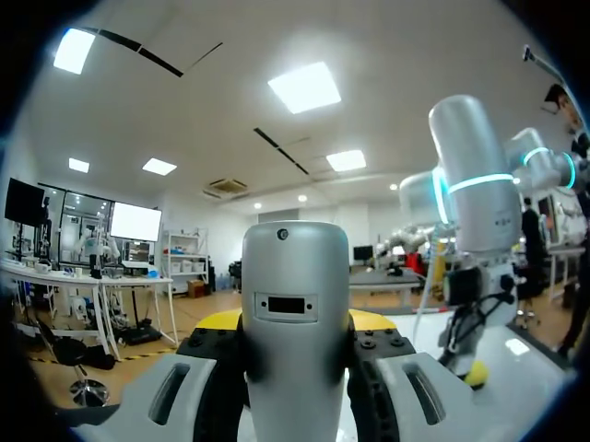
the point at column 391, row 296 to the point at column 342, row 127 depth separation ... 1.0 metres
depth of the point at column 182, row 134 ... 2.2 metres
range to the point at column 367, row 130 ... 2.4 metres
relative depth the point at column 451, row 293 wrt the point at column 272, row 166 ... -3.3 metres
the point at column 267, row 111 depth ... 2.0 metres
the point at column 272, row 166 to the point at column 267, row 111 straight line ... 1.4 metres
